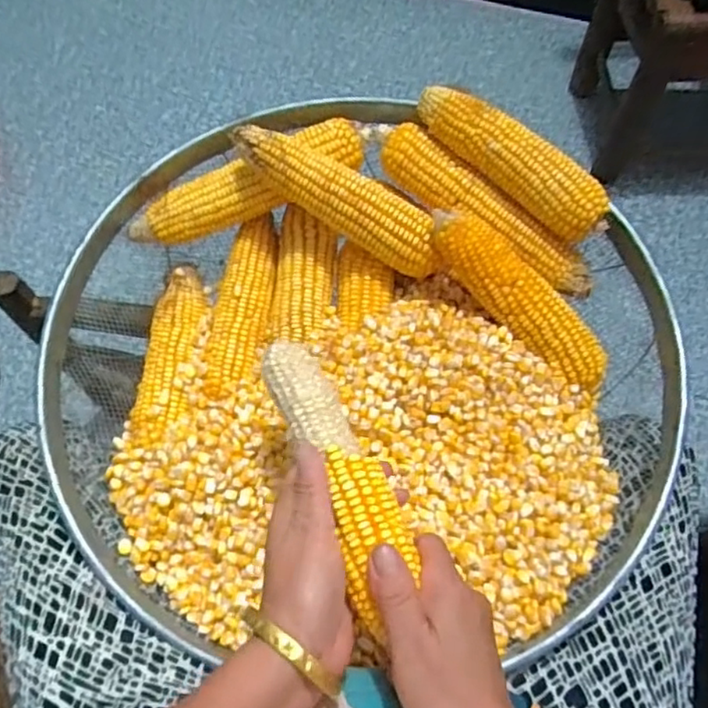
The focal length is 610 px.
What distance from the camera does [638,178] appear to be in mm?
1067

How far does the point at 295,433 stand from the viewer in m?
0.378

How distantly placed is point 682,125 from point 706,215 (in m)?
0.177

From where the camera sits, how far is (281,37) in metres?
1.219

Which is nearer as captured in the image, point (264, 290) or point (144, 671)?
point (144, 671)

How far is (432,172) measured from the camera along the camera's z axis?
55.8 centimetres

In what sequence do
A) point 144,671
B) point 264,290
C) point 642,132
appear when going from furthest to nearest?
point 642,132 → point 264,290 → point 144,671

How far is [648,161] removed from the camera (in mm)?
1073

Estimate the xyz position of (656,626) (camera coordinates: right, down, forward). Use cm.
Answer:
(21.1, 18.9, 42.2)

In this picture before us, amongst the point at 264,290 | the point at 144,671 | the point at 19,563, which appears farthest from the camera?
the point at 264,290

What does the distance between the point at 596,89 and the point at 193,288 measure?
89.1cm

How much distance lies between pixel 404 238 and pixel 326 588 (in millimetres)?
313

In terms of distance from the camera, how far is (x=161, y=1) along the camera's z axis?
49.45 inches

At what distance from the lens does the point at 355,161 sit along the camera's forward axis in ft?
1.872

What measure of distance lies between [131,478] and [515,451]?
0.306 meters

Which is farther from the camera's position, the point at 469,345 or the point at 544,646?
the point at 469,345

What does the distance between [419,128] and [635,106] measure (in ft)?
1.791

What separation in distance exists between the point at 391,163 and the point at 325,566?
1.271 ft

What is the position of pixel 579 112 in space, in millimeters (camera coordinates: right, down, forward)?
(418, -447, 1125)

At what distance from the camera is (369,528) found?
33.8 centimetres

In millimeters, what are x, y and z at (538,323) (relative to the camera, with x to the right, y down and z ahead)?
(153, -26, 506)

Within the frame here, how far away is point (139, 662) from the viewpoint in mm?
394

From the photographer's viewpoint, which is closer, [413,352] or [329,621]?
[329,621]
